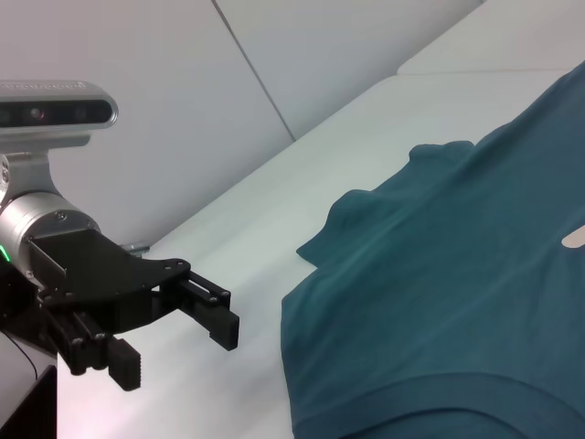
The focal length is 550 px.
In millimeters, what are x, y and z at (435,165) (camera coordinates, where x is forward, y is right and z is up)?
(509, 126, 51)

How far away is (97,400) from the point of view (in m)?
0.501

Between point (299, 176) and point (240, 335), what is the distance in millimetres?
283

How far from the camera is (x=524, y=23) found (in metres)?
0.707

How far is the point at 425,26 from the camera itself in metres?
0.877

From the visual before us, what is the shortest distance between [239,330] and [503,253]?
220mm

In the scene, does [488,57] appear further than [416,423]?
Yes

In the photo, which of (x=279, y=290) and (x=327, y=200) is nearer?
(x=279, y=290)

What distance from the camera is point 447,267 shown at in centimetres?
38.4

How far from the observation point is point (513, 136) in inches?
18.80

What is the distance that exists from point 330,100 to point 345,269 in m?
0.473

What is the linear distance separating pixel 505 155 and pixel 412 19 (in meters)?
0.479

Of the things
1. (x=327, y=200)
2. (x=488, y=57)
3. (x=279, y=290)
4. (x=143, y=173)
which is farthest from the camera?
(x=143, y=173)

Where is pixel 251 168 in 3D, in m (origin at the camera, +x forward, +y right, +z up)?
(0.840, -0.070, 0.081)

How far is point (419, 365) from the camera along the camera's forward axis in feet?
1.073

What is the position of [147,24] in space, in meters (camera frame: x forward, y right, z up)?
(0.735, -0.198, 0.260)

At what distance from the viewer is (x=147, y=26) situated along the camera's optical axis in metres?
0.735

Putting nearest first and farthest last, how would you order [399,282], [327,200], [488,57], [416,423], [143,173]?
[416,423], [399,282], [327,200], [488,57], [143,173]

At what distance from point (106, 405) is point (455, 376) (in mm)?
318

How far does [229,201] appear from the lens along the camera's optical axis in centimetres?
75.6

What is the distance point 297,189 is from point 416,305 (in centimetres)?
31.4

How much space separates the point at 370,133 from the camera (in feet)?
2.230

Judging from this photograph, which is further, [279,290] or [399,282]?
[279,290]
